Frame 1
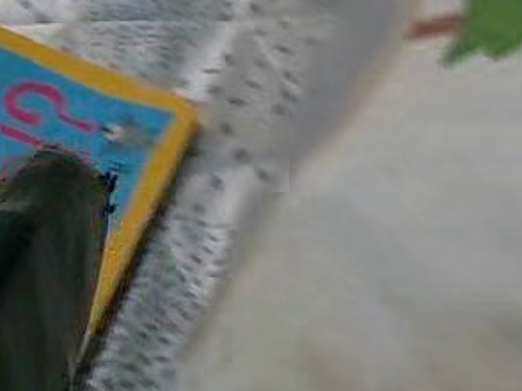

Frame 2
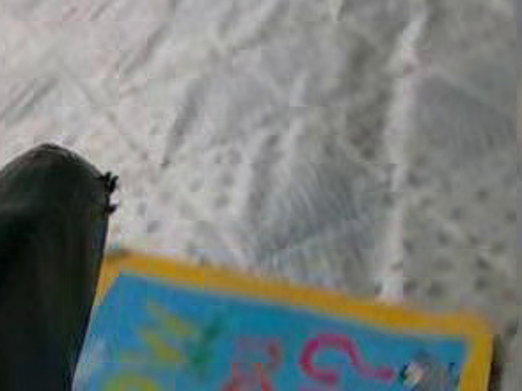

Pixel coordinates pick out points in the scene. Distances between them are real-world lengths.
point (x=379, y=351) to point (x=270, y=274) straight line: 69 millimeters
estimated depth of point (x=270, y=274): 348 millimeters
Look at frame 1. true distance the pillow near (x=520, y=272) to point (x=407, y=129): 51 millimeters
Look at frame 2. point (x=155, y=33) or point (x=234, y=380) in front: point (x=234, y=380)
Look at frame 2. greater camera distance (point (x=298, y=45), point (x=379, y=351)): point (x=298, y=45)
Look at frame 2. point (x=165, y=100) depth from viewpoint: 485 millimeters
